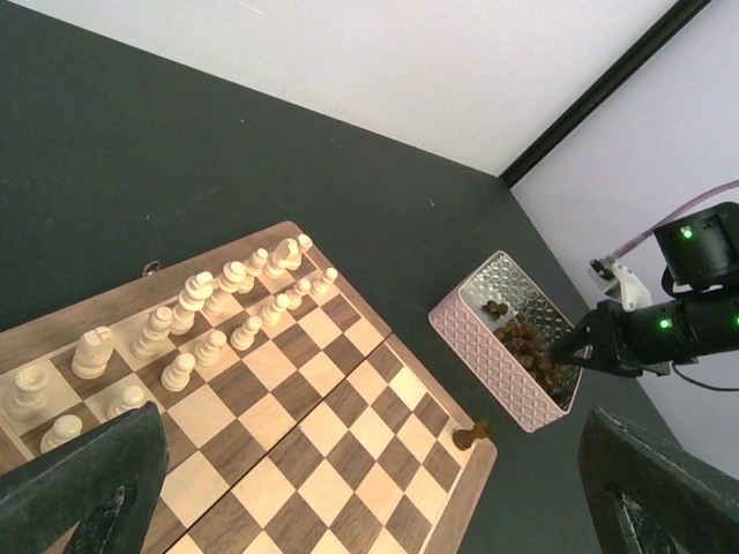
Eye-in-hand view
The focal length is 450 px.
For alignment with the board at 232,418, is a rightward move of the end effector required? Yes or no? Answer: no
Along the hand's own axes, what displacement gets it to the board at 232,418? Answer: left 0.089 m, down 0.128 m, forward 0.143 m
